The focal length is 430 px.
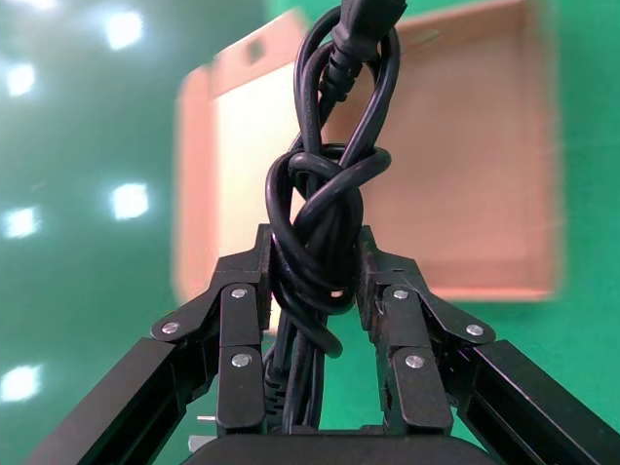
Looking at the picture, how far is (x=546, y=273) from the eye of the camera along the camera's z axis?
33.5 centimetres

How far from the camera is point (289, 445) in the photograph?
7.0 centimetres

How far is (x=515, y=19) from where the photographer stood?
342mm

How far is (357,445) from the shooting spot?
0.070m

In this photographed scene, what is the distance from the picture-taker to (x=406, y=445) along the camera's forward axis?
2.77 inches

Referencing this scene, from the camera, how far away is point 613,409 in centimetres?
31.4
